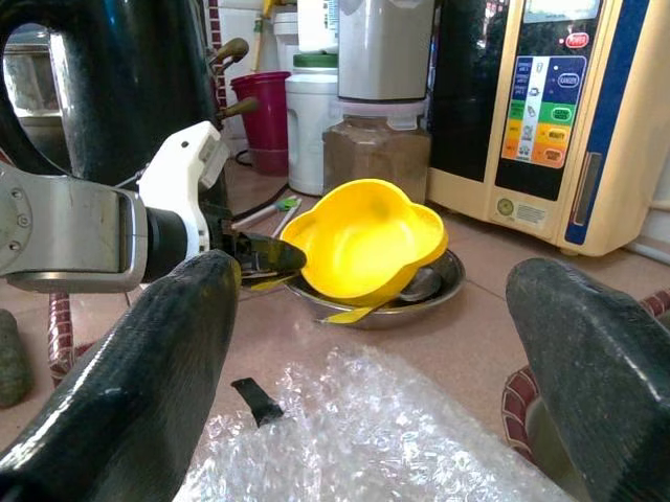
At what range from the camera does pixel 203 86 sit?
42.3cm

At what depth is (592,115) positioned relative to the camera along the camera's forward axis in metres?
0.370

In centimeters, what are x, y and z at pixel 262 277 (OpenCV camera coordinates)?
(-5.3, 2.5, 31.3)

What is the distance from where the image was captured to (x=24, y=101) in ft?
1.678

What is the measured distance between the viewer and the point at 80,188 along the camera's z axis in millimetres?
198

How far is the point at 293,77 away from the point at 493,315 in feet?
1.410

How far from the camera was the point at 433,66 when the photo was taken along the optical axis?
0.509m

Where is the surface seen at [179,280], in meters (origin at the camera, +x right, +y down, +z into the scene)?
(-0.028, 0.007, 0.078)

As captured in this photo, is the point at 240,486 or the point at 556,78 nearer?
the point at 240,486

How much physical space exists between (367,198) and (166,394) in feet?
1.031

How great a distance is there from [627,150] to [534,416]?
24.9cm

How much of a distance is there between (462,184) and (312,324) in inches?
10.81

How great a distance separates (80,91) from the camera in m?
0.379

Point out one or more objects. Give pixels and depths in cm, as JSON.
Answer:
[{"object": "shallow metal dish", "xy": [434, 288], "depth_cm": 34.1}]

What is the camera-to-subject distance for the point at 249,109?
0.586 metres

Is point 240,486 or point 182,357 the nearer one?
point 182,357

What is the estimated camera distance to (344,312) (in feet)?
1.042

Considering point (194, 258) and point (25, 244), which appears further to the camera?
point (25, 244)
